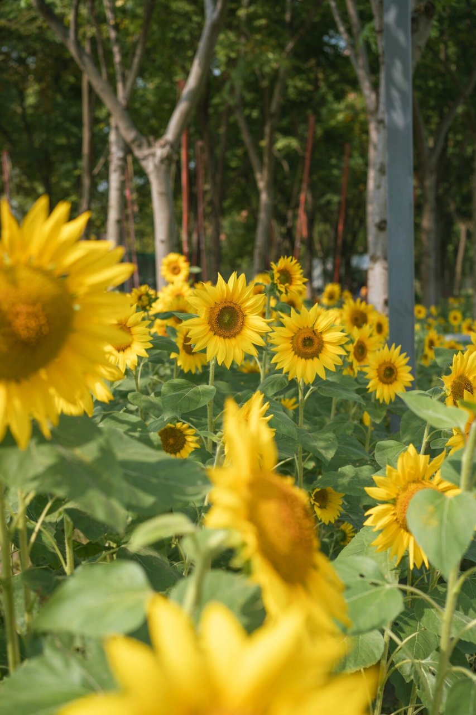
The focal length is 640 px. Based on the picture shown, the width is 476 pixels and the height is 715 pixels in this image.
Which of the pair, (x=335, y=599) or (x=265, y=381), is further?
(x=265, y=381)

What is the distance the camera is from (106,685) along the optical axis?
3.00ft

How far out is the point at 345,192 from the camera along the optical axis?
11125 mm

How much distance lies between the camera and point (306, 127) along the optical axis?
17828mm

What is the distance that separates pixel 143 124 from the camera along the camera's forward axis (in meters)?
14.4

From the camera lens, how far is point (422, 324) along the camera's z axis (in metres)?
9.08

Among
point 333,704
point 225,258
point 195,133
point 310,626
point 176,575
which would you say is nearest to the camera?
point 333,704

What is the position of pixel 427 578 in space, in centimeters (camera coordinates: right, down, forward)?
(64, 75, 218)

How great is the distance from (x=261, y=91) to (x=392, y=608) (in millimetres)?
15578

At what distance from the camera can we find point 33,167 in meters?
18.3

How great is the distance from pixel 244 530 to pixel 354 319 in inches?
149

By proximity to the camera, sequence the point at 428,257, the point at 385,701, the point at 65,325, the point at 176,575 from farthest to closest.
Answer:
the point at 428,257, the point at 385,701, the point at 176,575, the point at 65,325

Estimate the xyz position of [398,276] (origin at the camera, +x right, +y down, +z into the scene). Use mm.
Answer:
(944, -474, 3773)

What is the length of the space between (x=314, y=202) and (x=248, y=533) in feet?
61.3

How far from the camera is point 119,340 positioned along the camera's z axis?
108cm

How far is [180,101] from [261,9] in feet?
17.9

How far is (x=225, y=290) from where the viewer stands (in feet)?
8.24

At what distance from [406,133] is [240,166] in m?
16.4

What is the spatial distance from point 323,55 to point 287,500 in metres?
14.7

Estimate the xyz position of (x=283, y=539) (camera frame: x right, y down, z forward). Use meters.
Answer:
(0.06, 0.26, 0.90)

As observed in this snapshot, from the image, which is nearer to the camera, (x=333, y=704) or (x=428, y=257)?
(x=333, y=704)

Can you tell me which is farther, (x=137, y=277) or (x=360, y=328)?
(x=137, y=277)

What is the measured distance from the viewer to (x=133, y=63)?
343 inches
